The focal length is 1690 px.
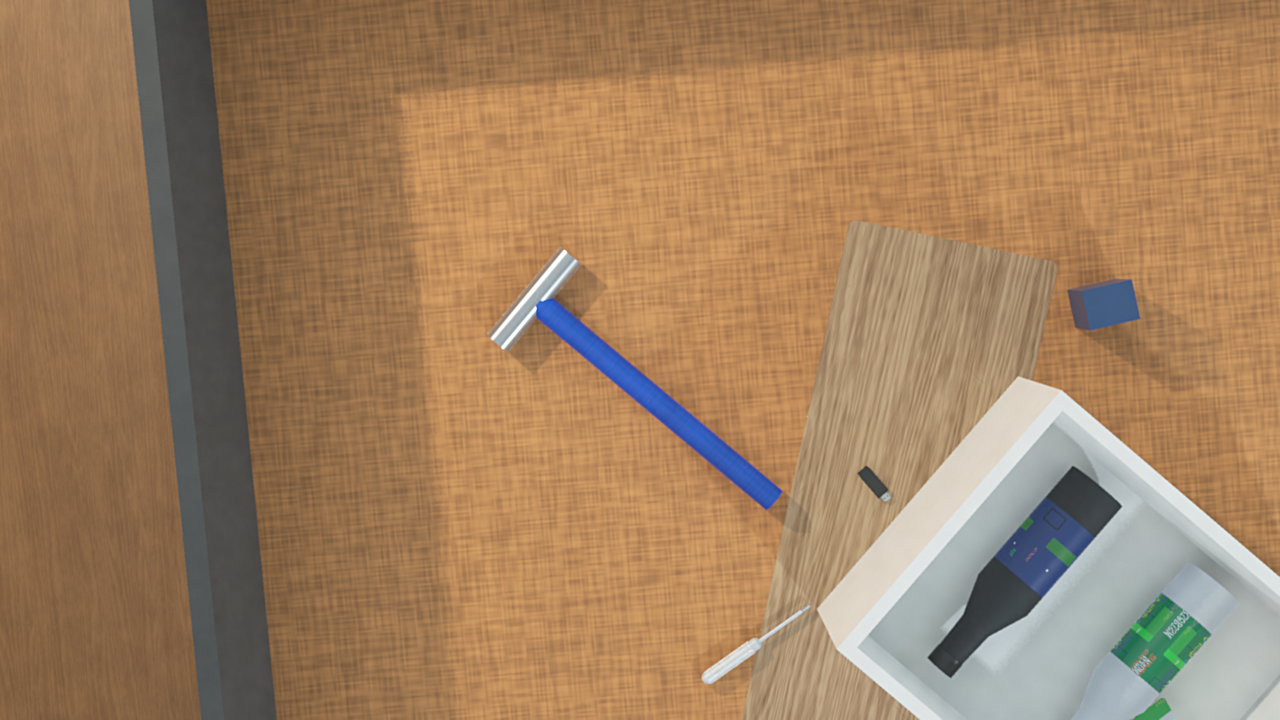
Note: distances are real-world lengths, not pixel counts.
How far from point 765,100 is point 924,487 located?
0.405 m

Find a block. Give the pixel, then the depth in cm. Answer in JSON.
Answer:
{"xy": [1103, 304], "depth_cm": 158.2}

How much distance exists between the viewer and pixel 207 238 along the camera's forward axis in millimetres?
1553

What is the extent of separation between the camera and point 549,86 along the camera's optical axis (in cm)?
162.6

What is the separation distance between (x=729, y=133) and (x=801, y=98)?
0.077 m

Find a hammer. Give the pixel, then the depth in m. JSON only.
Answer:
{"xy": [622, 373], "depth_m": 1.617}

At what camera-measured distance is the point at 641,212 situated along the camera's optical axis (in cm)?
163.3

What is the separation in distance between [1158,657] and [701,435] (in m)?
0.479

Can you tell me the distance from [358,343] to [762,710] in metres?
0.535

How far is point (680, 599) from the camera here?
165.6cm

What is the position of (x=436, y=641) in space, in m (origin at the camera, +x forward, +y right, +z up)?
(1.659, -0.200, -0.277)

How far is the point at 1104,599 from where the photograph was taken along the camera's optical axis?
5.418 ft

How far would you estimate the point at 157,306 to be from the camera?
8.188 feet

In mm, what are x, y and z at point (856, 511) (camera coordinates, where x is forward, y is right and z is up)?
(1650, 212, -148)

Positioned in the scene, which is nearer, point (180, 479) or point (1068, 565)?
point (180, 479)

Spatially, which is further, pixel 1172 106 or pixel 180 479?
pixel 1172 106

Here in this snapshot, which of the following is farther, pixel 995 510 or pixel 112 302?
pixel 112 302

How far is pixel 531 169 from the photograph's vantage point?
163.1 cm

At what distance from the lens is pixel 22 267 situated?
8.178 ft
